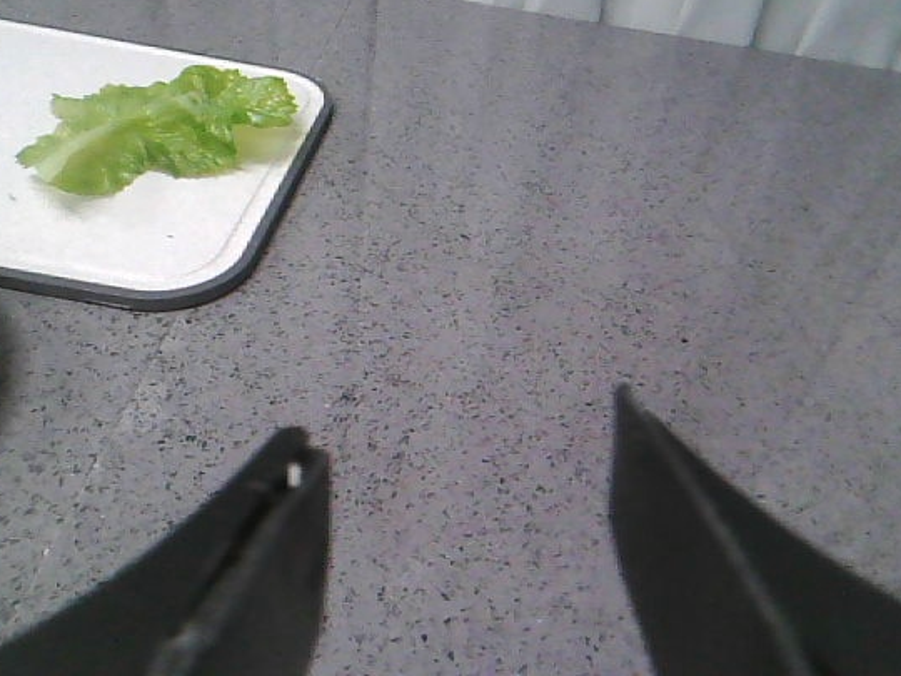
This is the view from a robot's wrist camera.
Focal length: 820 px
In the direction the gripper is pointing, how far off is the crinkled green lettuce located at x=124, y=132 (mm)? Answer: 335 millimeters
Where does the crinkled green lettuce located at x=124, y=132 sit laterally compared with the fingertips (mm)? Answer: left 179 millimeters
